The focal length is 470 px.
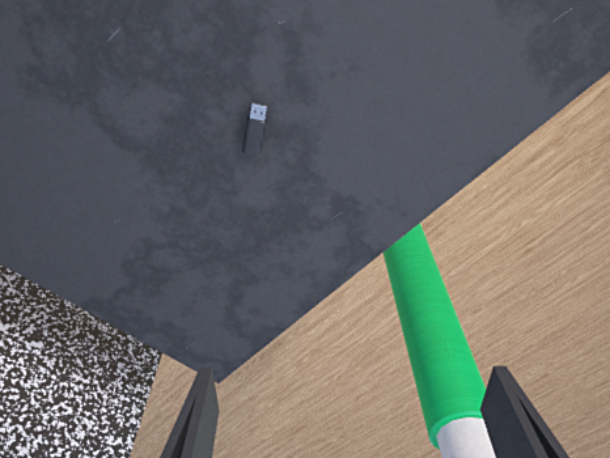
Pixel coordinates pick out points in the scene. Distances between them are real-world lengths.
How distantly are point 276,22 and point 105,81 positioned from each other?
142 millimetres

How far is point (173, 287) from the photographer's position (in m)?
0.485

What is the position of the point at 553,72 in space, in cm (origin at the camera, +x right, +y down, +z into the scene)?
(19.3, -12.2, 37.1)

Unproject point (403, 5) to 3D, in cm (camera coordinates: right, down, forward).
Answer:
(7.1, -16.1, 34.4)

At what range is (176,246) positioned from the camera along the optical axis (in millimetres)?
457

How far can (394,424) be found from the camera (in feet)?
6.335

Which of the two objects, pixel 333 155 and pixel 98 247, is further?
pixel 98 247

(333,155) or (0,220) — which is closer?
(333,155)

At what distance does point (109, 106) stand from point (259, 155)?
12.6 centimetres

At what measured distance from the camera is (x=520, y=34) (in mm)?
355

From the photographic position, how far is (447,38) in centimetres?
35.6

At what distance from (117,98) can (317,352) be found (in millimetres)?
1438

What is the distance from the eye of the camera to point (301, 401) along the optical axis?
6.044ft

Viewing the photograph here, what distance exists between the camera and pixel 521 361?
5.675ft

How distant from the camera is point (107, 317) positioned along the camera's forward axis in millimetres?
507

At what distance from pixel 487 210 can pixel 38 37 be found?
4.122 ft

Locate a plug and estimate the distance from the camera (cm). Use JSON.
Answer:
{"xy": [254, 130], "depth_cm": 38.3}
